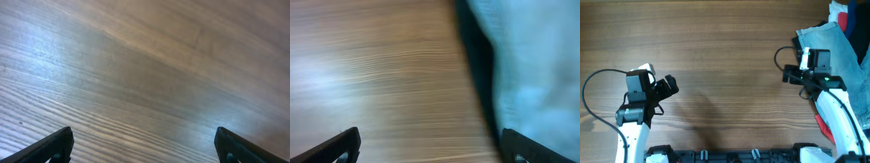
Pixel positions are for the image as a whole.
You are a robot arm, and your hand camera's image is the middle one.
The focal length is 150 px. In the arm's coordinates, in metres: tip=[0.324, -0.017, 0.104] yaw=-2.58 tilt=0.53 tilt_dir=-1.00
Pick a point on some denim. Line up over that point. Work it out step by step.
Denim: pixel (530, 72)
Going straight down, the gripper lands at: (434, 113)
Error right in the image ≈ 0.138 m
Error up in the image ≈ 0.058 m
Image right, in the arm's axes = (cos(yaw), sin(yaw)) = (cos(-2.58), sin(-2.58)) = (-0.846, -0.533)
Image up, in the arm's axes = (-sin(yaw), cos(yaw)) = (0.533, -0.846)
Move = error right × image right + error up × image up = 0.138 × (-0.846, -0.533) + 0.058 × (0.533, -0.846) = (-0.086, -0.123) m
New position = tip + move = (0.324, -0.017) + (-0.086, -0.123) = (0.238, -0.140) m
Distance to move = √((-0.086)² + (-0.123)²) = 0.150 m
Already lined up (within 0.02 m)? 0.150 ≥ 0.02, so no
